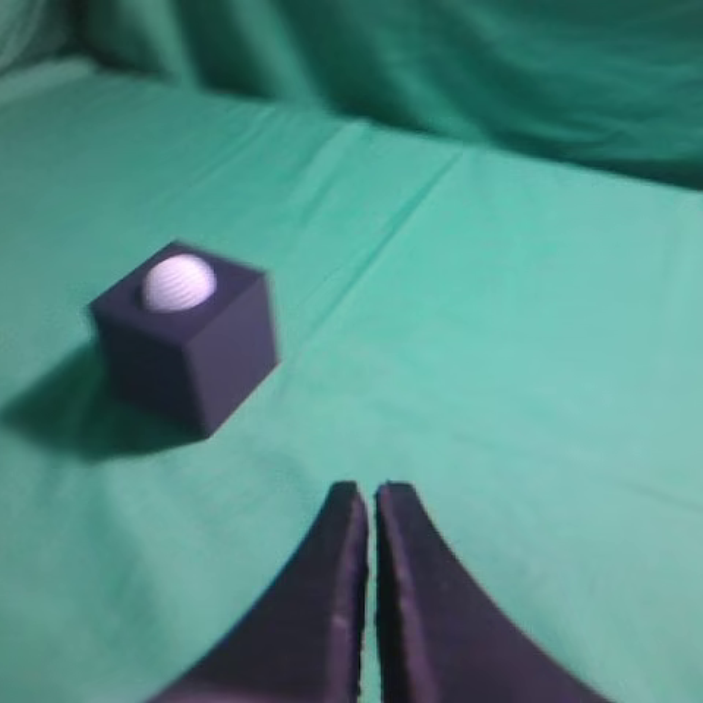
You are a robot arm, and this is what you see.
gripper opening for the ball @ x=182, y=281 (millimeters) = 43
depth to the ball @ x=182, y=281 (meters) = 0.443
